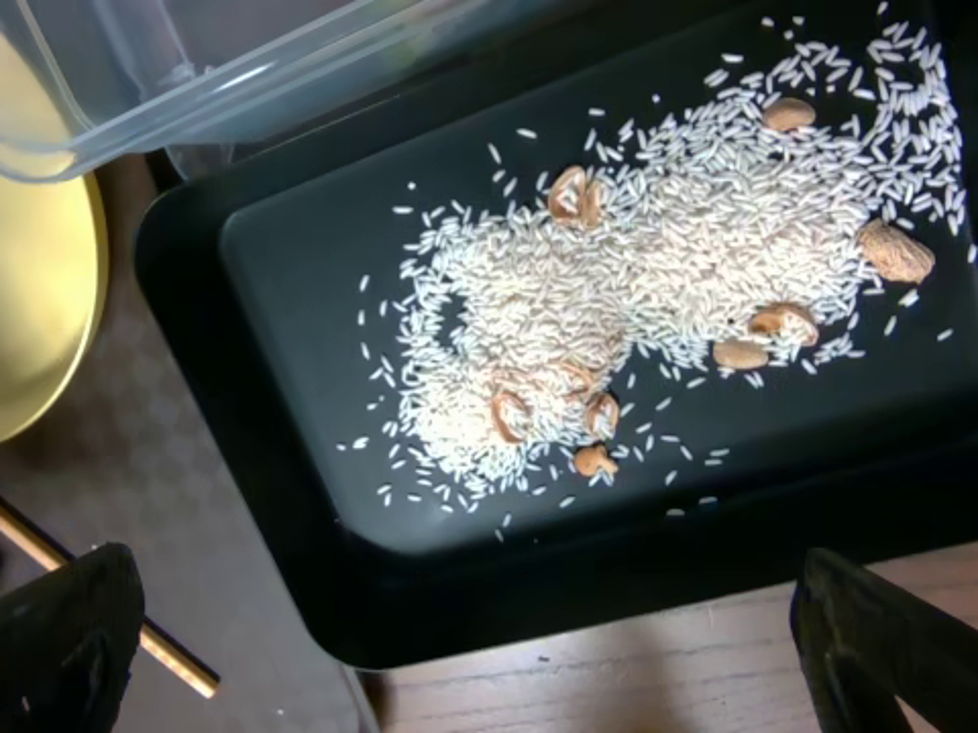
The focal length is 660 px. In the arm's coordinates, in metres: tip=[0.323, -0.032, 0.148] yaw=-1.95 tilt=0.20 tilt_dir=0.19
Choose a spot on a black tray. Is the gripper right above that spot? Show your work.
Black tray: at (919, 450)
Spot straight below the gripper: (508, 352)
Offset right in the picture ≈ 0.151 m
Offset up in the picture ≈ -0.033 m
Picture right, in the arm's axes = (cos(yaw), sin(yaw)) = (cos(-1.95), sin(-1.95)) = (-0.370, -0.929)
Picture up, in the arm's axes = (-sin(yaw), cos(yaw)) = (0.929, -0.370)
Move = offset right · picture right + offset up · picture up = 0.151 · (-0.370, -0.929) + (-0.033) · (0.929, -0.370) = (-0.087, -0.128) m
Target = tip + move = (0.323, -0.032) + (-0.087, -0.128) = (0.236, -0.160) m
Length of the move = √((-0.087)² + (-0.128)²) = 0.155 m
Lined up (within 0.02 m)? 0.155 ≥ 0.02, so no
